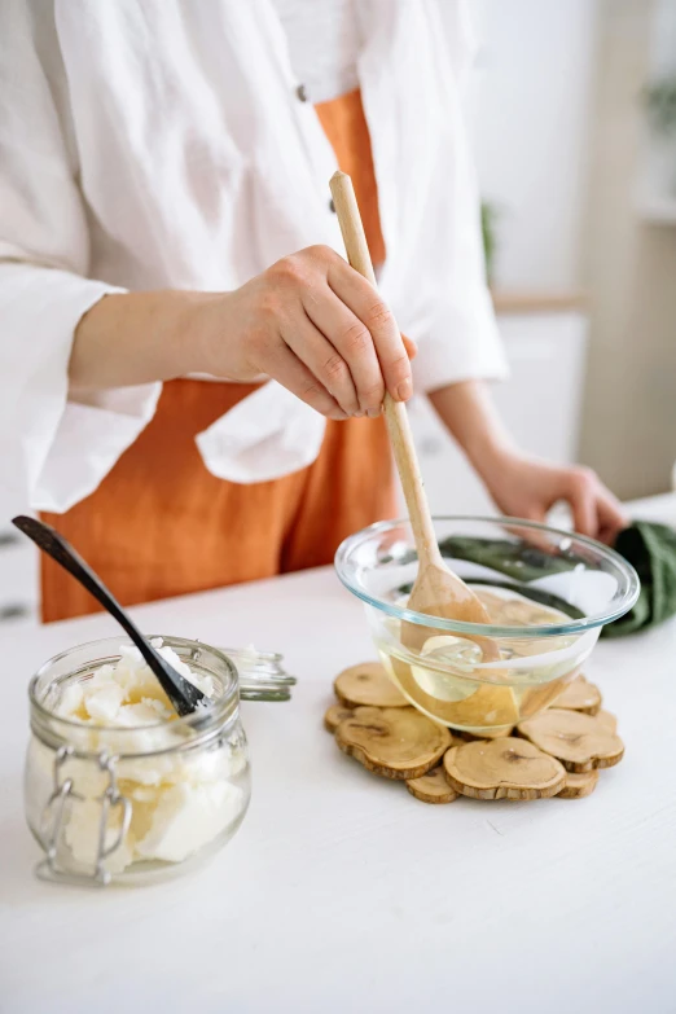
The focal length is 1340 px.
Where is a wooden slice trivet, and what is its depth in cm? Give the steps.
Position in the image: (469, 755)
Endpoints: (326, 727), (622, 755)
Span in the image = √((622 - 326)² + (755 - 727)²) = 297 px
True span ≈ 17.0 cm
Distance from the camera = focal length · true span / span in the image = 1340 · 17.0 / 297 = 76.7 cm
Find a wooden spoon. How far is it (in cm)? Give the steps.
Position in the image: (431, 565)
Endpoints: (338, 172), (486, 654)
Span in the image = √((486 - 338)² + (654 - 172)²) = 504 px
True span ≈ 30.2 cm
Distance from the camera = focal length · true span / span in the image = 1340 · 30.2 / 504 = 80.3 cm
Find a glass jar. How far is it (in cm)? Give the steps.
Position in the image: (134, 776)
Endpoints: (33, 833), (237, 714)
Span in the image = √((237 - 33)² + (833 - 714)²) = 236 px
True span ≈ 11.4 cm
Distance from the camera = focal length · true span / span in the image = 1340 · 11.4 / 236 = 64.7 cm
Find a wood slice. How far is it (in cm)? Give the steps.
Position in the image: (503, 769)
Endpoints: (444, 766), (565, 775)
Span in the image = √((565 - 444)² + (775 - 766)²) = 121 px
True span ≈ 6.7 cm
Distance from the camera = focal length · true span / span in the image = 1340 · 6.7 / 121 = 74.2 cm
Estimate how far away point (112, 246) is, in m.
1.00
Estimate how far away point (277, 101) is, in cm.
96.1
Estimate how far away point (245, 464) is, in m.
1.07
